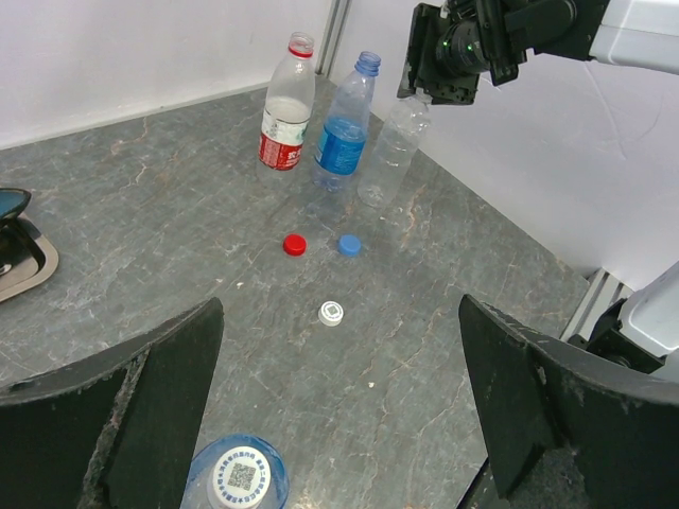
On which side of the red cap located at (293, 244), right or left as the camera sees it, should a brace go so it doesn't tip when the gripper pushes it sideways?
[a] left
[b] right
a
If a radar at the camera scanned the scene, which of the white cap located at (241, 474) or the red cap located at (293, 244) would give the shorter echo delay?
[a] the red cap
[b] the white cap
b
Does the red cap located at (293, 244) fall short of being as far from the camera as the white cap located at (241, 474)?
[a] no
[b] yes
a
